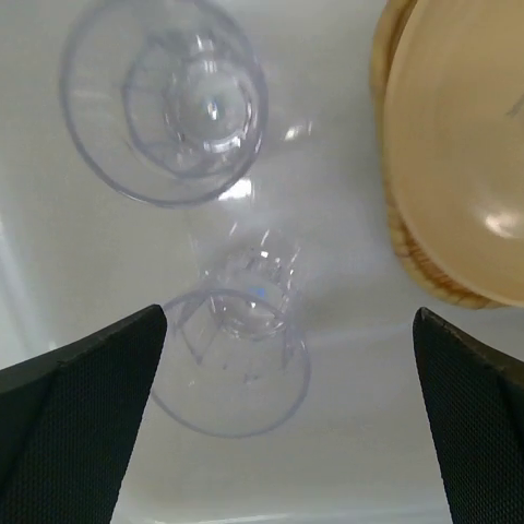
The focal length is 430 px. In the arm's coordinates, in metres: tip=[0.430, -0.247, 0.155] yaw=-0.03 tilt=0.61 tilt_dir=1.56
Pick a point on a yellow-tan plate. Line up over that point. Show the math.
Yellow-tan plate: pixel (517, 119)
Spot straight below the gripper: (298, 237)
Offset right in the image ≈ 0.115 m
Offset up in the image ≈ 0.071 m
Image right, in the arm's axes = (cos(yaw), sin(yaw)) = (cos(-0.03), sin(-0.03)) = (1.000, -0.030)
Image up, in the arm's axes = (-sin(yaw), cos(yaw)) = (0.030, 1.000)
Move = offset right · image right + offset up · image up = 0.115 · (1.000, -0.030) + 0.071 · (0.030, 1.000) = (0.117, 0.068) m
New position = tip + move = (0.430, -0.247) + (0.117, 0.068) = (0.547, -0.179) m
Length of the move = √(0.117² + 0.068²) = 0.135 m
Lined up before the move (within 0.02 m)? 0.135 ≥ 0.02, so no
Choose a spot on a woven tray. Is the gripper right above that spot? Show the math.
Woven tray: pixel (420, 268)
Spot straight below the gripper: (298, 237)
Offset right in the image ≈ 0.073 m
Offset up in the image ≈ -0.012 m
Image right, in the arm's axes = (cos(yaw), sin(yaw)) = (cos(-0.03), sin(-0.03)) = (1.000, -0.030)
Image up, in the arm's axes = (-sin(yaw), cos(yaw)) = (0.030, 1.000)
Move = offset right · image right + offset up · image up = 0.073 · (1.000, -0.030) + (-0.012) · (0.030, 1.000) = (0.073, -0.014) m
New position = tip + move = (0.430, -0.247) + (0.073, -0.014) = (0.503, -0.261) m
Length of the move = √(0.073² + (-0.014)²) = 0.074 m
Lined up (within 0.02 m)? 0.074 ≥ 0.02, so no
